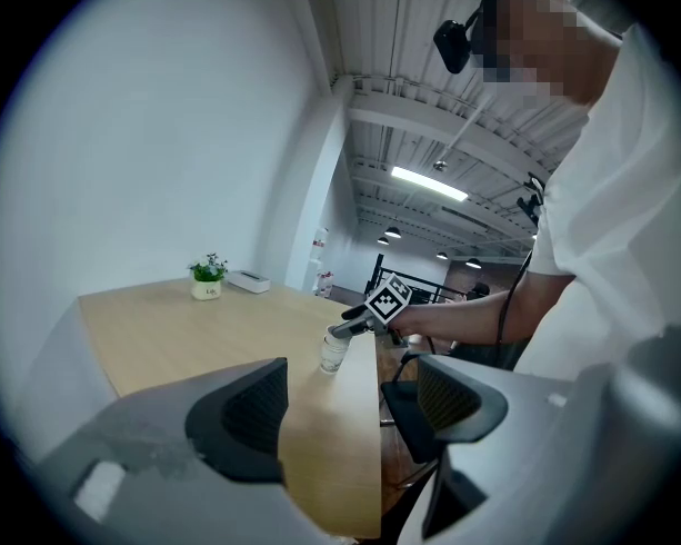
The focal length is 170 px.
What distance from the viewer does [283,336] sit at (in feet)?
1.810

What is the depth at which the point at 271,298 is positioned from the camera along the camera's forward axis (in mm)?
850

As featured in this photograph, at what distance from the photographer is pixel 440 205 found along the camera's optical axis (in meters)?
3.228

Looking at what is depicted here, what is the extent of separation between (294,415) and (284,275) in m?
1.262

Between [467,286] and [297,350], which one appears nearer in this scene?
[297,350]

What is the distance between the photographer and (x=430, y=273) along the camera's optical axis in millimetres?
4598

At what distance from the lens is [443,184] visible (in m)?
1.964

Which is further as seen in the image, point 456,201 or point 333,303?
point 456,201

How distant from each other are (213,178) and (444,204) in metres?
3.950

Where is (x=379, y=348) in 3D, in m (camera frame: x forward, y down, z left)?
(2.245, 1.093, -0.551)

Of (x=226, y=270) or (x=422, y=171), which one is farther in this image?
(x=422, y=171)

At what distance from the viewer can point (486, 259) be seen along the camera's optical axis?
4.279m

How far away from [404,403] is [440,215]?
4387mm

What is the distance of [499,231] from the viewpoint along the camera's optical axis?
3281 millimetres

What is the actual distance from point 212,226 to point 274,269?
692mm

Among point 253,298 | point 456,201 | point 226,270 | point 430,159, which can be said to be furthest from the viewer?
point 456,201

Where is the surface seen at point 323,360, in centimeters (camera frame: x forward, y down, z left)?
(42.7, 24.2, 4.6)

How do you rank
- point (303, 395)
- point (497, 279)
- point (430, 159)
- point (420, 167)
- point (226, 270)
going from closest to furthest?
point (303, 395) < point (226, 270) < point (430, 159) < point (420, 167) < point (497, 279)

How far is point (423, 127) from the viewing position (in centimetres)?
136.0

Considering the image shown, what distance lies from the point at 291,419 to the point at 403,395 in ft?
2.591

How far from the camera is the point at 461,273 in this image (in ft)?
14.561

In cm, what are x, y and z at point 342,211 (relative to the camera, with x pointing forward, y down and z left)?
(372.8, -140.1, -4.8)

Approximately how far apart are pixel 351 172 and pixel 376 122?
1.846 metres
